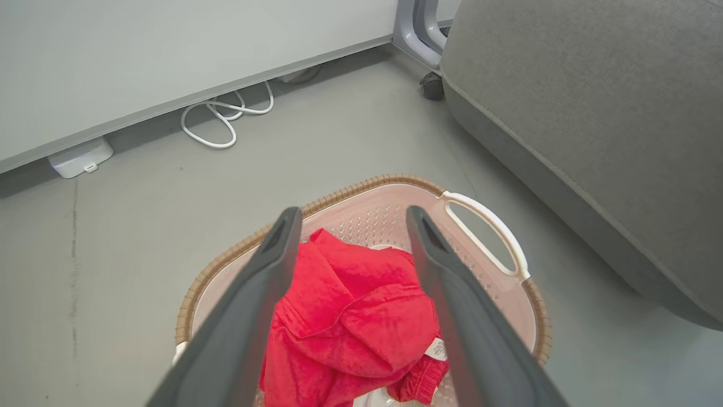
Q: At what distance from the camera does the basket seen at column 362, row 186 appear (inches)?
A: 11.9 inches.
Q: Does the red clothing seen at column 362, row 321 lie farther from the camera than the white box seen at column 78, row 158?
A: No.
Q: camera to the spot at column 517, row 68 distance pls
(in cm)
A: I'd estimate 36.8 centimeters.
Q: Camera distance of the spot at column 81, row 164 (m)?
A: That's 0.473 meters.
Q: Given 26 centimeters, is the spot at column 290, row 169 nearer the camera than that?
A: No.
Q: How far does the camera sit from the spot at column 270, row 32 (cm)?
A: About 50.0 centimeters from the camera.
